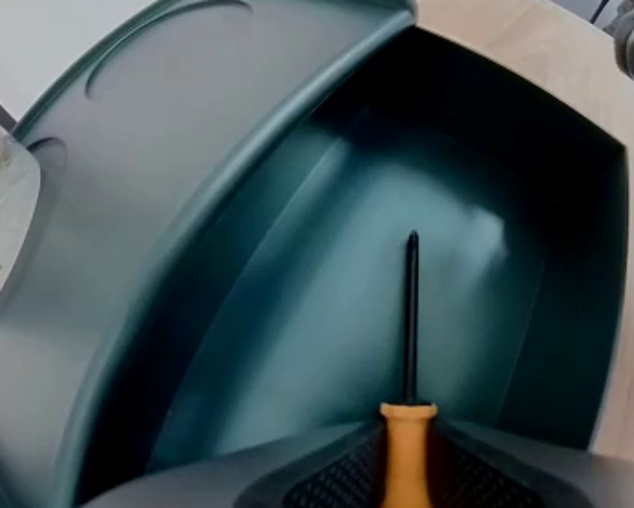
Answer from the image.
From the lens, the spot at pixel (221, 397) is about 109 mm away.
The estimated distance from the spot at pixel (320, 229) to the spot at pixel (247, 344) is 60 mm.
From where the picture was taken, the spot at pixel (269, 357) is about 112 mm away.
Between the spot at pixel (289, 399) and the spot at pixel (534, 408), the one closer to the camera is the spot at pixel (534, 408).
